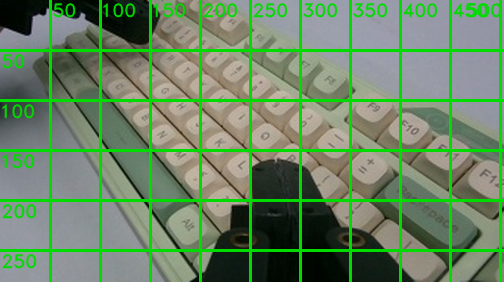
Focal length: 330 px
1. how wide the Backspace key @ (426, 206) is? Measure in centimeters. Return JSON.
{"estimate_cm": 1.8}
